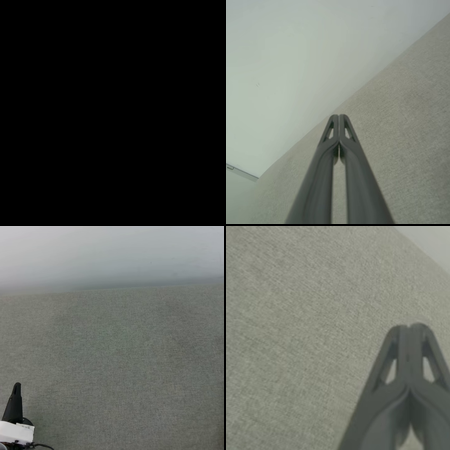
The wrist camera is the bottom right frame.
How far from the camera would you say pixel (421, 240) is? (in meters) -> 0.613 m
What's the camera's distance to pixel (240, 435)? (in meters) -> 0.187 m
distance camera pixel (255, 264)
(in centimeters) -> 24.5 cm
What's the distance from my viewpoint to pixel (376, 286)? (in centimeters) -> 31.0 cm
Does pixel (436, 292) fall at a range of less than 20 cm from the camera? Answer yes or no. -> no
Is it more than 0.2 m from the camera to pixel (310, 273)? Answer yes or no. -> yes
